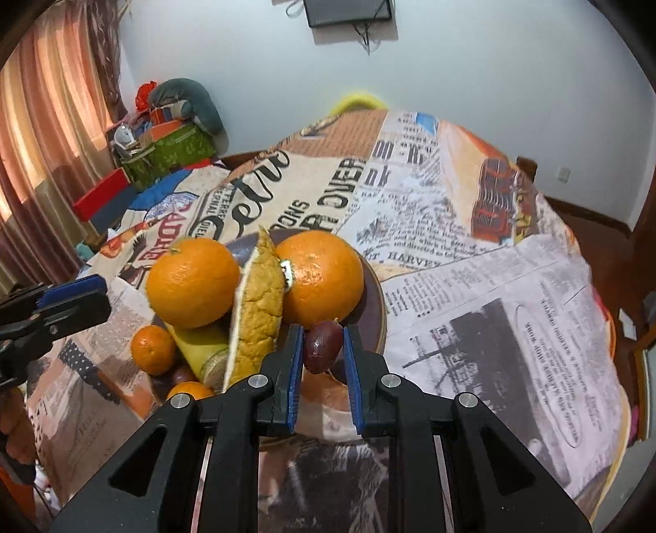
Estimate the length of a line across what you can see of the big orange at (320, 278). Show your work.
Real span ≈ 4.6 cm
Opposite edges: (291, 281), (363, 274)
Apparent span = sqrt((363 - 291)^2 + (281 - 274)^2) = 72 px
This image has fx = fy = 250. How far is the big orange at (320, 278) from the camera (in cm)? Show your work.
Depth = focal length * real span / apparent span = 250 * 4.6 / 72 = 16.0 cm
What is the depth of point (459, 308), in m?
0.17
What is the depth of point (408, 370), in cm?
14.5
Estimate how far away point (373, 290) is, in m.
0.18
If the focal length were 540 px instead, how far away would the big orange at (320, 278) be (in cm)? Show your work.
Depth = focal length * real span / apparent span = 540 * 4.6 / 72 = 34.5 cm
